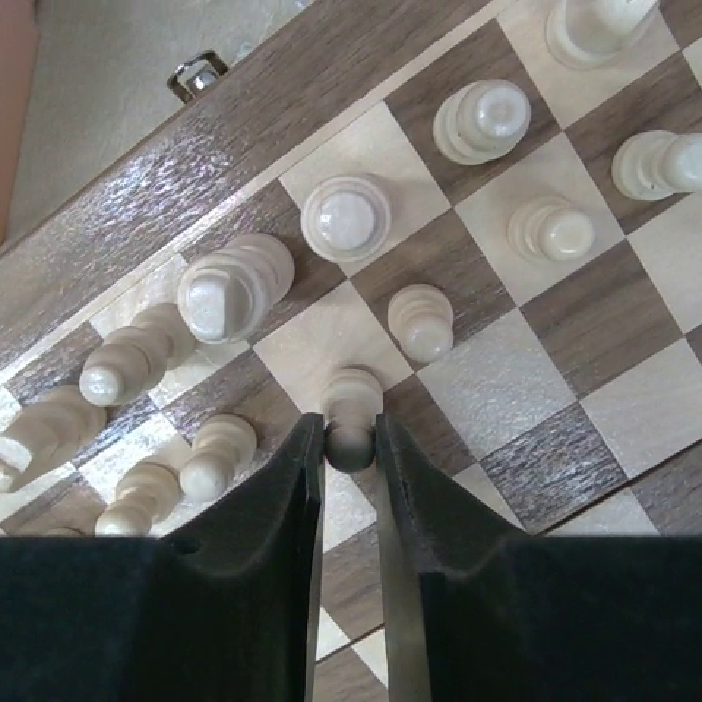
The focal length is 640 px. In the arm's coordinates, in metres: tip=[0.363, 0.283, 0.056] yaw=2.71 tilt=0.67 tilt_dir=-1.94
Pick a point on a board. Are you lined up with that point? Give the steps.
Board: pixel (699, 380)
Going straight down, the gripper lands at: (350, 425)
Gap right in the image ≈ 0.088 m
Gap up in the image ≈ 0.007 m
Image right, in the arm's axes = (cos(yaw), sin(yaw)) = (cos(2.71), sin(2.71)) = (-0.908, 0.418)
Image up, in the arm's axes = (-sin(yaw), cos(yaw)) = (-0.418, -0.908)
Move = gap right · image right + gap up · image up = 0.088 · (-0.908, 0.418) + 0.007 · (-0.418, -0.908) = (-0.083, 0.030) m
Target = tip + move = (0.363, 0.283) + (-0.083, 0.030) = (0.280, 0.313) m
Length of the move = √((-0.083)² + 0.030²) = 0.088 m
Lined up (within 0.02 m)? 0.088 ≥ 0.02, so no
